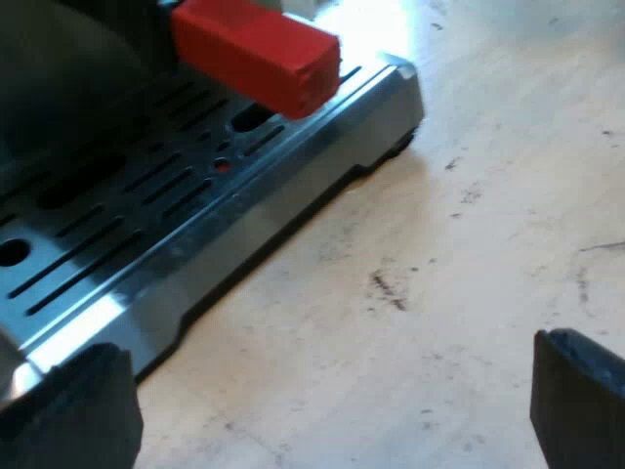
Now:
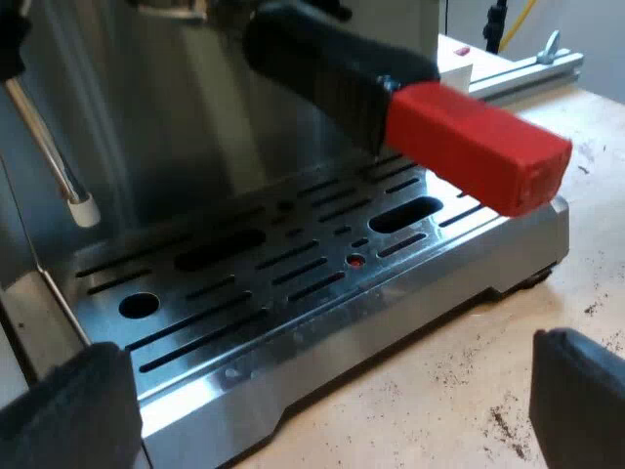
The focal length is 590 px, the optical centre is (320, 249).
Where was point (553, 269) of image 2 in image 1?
[414, 133]
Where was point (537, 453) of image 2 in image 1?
[415, 303]
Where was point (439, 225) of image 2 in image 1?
hidden
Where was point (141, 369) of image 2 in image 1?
[27, 313]
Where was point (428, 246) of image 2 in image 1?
[288, 138]
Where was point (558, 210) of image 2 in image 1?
[406, 77]
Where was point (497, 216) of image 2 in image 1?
[352, 92]
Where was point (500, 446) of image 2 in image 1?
[382, 303]
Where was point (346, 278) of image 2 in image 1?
[214, 185]
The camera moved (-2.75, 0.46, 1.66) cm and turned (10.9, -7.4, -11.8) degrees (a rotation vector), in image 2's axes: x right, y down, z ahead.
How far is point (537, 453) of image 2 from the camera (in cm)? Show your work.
Same point in image 1: (415, 303)
Lens distortion: small
Without the rotation = (415, 303) rotated by (-10.9, 7.4, 11.8) degrees = (474, 450)
Parallax in x = 474 - 537 = -63 px
Pixels from centre = 474 - 320 = 154 px
Depth = (focal length * move right - pixels from centre * move ahead) / parallax = (590 * (-2.75) - 154 * 1.66) / (-63) = (-1622.5 - 255.64) / (-63) = -1878.14 / (-63) = 29.8 cm
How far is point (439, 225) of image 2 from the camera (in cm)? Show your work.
Same point in image 1: hidden, so can't triangulate
Depth ≈ 35.4 cm
